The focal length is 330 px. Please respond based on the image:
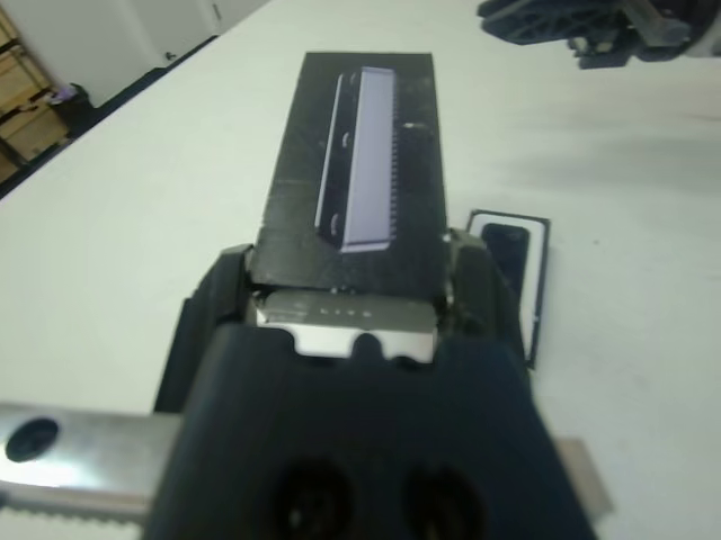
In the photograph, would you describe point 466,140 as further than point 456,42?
No

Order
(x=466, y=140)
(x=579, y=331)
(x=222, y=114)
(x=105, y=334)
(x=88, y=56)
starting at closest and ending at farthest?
(x=579, y=331)
(x=105, y=334)
(x=466, y=140)
(x=222, y=114)
(x=88, y=56)

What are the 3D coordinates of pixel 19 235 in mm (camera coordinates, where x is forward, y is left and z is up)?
(354, 348, 39)

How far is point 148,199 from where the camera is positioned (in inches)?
13.62

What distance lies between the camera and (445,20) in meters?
0.51

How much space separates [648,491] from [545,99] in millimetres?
335

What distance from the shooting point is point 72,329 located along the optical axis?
0.26 meters

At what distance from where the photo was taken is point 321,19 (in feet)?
1.98

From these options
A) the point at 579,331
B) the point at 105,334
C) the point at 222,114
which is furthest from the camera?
the point at 222,114

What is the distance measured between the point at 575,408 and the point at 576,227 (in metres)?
0.13

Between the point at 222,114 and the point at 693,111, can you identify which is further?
the point at 222,114

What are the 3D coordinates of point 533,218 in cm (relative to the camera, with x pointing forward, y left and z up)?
(21.4, -12.4, 3.4)

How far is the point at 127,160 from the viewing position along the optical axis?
0.41 metres

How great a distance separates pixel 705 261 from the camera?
19.4cm

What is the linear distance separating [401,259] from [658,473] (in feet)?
0.54

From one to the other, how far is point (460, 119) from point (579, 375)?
0.871 ft

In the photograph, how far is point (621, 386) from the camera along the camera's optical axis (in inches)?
6.56

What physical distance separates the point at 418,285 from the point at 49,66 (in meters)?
2.42

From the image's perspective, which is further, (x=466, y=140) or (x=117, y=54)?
(x=117, y=54)

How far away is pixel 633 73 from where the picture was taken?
0.32 m

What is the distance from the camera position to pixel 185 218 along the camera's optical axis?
1.032 feet

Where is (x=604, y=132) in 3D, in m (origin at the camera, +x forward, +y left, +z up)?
(0.281, -0.225, 0.119)

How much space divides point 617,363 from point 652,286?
0.06 meters
